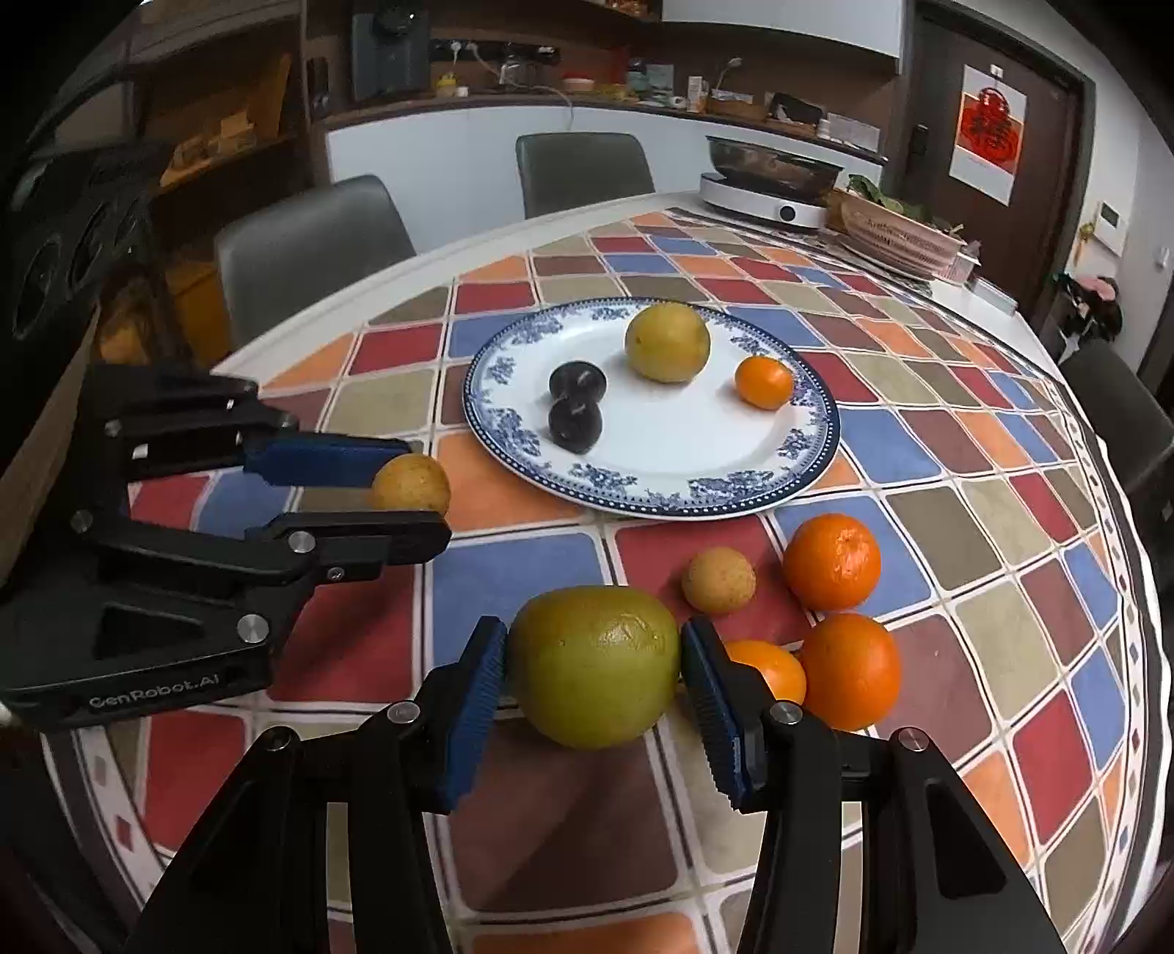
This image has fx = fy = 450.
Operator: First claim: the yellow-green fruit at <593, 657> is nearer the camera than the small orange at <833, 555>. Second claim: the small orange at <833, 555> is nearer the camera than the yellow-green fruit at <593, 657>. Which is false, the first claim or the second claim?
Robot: the second claim
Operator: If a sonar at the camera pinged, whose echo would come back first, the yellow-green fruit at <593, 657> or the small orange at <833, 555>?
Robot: the yellow-green fruit
